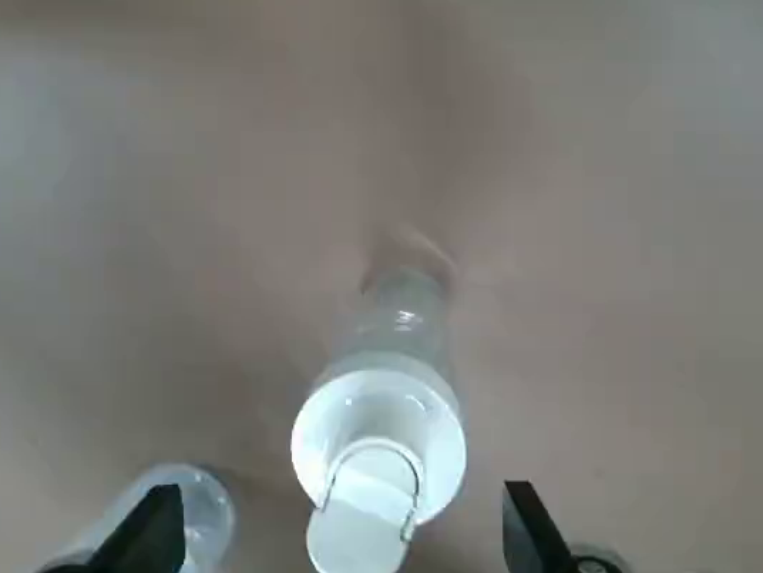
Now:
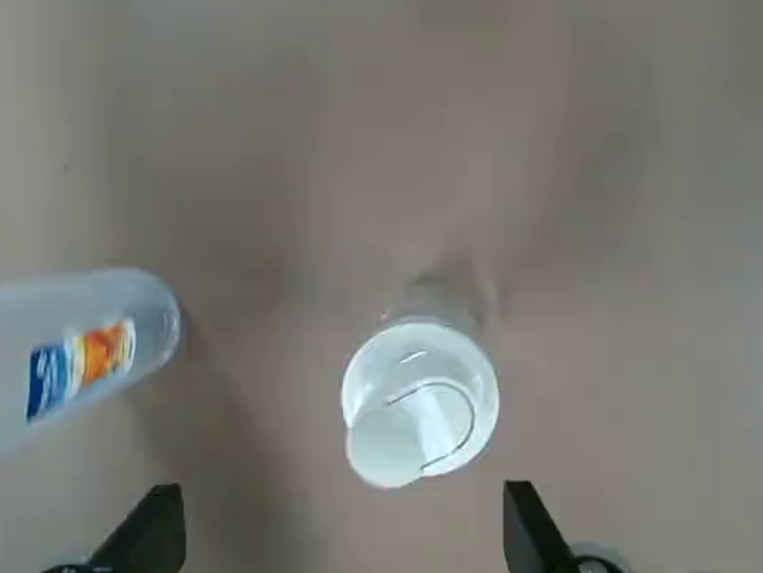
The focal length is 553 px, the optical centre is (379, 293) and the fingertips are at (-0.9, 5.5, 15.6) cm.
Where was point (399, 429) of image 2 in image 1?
[352, 521]
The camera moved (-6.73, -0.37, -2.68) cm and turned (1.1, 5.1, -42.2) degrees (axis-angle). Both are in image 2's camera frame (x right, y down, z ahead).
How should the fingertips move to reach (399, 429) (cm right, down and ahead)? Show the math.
Same point in image 1: (352, 521)
Lens distortion: small
Corrected for the turn = (352, 521) rotated by (-1.1, -5.1, 42.2) degrees = (151, 440)
Disparity in x = 151 - 399 = -248 px
Pixels from centre = 151 - 379 = -228 px
Depth = (focal length * move right - pixels from centre * move ahead) / disparity = (553 * (-6.73) - (-228) * (-2.68)) / (-248) = (-3721.69 - 611.04) / (-248) = -4332.73 / (-248) = 17.5 cm
Right of the camera = (x - centre x) * depth / focal length = (399 - 379) * 17.5 / 553 = 0.6 cm
Down from the camera = (y - centre y) * depth / focal length = (429 - 293) * 17.5 / 553 = 4.3 cm
From the fingertips = (right, down, depth) - fingertips = (0.6, 4.3, 17.5) - (-0.9, 5.5, 15.6) = (1.5, -1.2, 1.9) cm
Between the fingers? no
